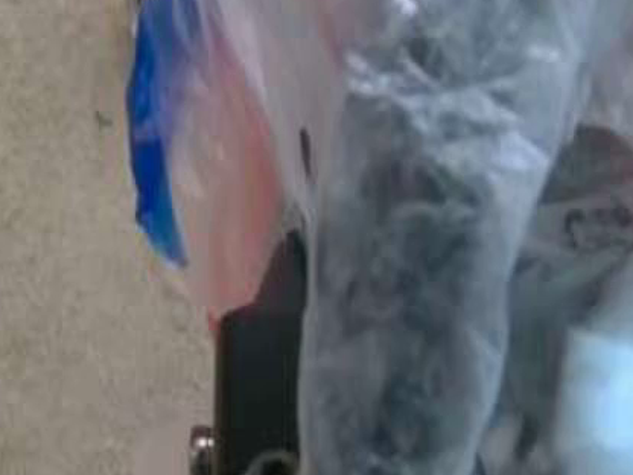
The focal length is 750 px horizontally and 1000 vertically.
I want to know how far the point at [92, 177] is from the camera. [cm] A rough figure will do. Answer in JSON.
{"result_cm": 46}
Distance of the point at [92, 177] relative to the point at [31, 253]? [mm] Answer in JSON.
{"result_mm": 52}
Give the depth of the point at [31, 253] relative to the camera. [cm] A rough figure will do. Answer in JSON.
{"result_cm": 43}
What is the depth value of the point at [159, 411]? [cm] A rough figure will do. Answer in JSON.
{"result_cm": 44}
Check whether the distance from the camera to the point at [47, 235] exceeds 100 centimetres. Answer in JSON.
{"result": false}
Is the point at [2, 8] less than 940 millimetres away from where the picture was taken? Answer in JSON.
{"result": true}
